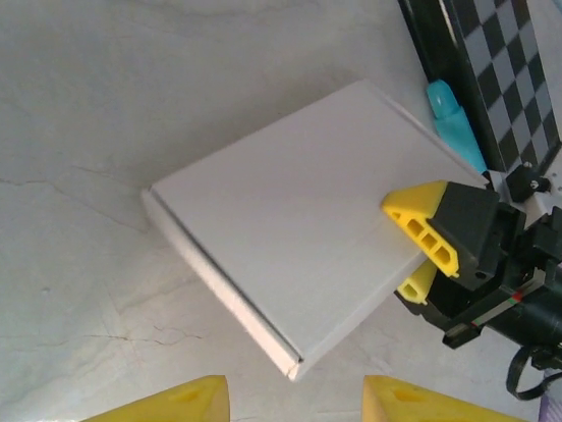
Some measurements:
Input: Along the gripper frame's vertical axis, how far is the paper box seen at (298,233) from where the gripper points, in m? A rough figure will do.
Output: down by 0.02 m
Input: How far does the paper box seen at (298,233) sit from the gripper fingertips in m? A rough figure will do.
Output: around 0.14 m
